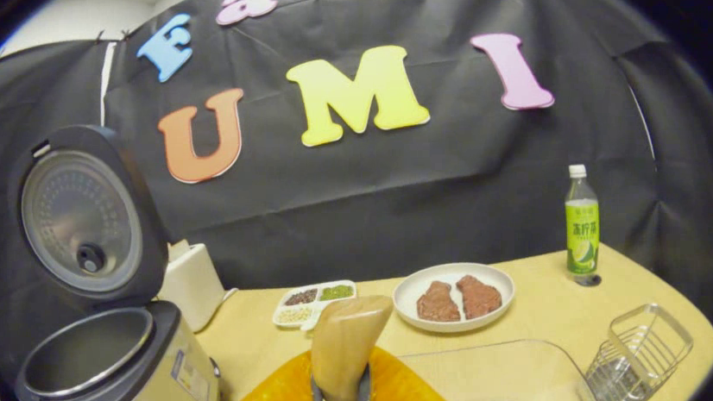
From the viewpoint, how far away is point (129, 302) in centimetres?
23.4

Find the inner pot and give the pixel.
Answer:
(85, 350)

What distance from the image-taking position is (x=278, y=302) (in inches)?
22.93

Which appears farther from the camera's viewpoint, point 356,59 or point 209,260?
point 356,59

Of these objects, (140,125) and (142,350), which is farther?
(140,125)

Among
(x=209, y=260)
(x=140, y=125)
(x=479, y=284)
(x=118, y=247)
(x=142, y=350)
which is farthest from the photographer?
(x=140, y=125)

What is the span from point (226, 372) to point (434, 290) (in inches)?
15.63

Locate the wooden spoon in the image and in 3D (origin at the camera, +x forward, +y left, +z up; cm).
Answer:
[350,335], at (8.8, 0.2, -5.4)

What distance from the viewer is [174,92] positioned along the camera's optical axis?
0.76 metres

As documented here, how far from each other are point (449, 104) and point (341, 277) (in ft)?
2.10

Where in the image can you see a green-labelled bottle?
[581, 225]

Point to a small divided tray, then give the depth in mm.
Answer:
(314,303), 520 mm

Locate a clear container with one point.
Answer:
(517,372)

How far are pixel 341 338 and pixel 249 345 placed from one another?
42.5 centimetres

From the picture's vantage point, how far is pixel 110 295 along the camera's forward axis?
0.22 metres

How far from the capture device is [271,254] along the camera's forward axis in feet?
2.56

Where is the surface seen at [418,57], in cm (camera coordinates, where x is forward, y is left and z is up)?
(71.2, -18.7, 48.9)

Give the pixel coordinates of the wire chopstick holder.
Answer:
(637, 359)

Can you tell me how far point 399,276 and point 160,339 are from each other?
0.68 meters

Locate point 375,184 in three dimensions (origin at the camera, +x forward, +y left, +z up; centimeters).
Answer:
(75.6, -5.3, 5.1)

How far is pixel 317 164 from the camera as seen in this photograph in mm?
764

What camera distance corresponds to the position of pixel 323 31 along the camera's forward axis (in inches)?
28.39

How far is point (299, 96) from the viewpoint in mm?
761
